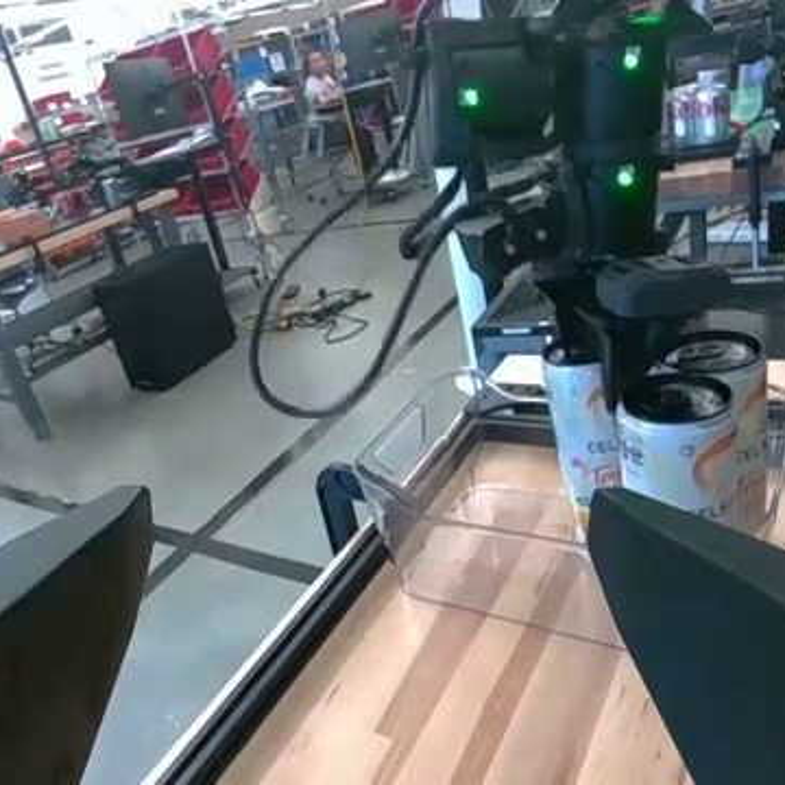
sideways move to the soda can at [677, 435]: right: 16.8 cm
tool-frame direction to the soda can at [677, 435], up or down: down
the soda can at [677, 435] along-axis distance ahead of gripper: 22.5 cm
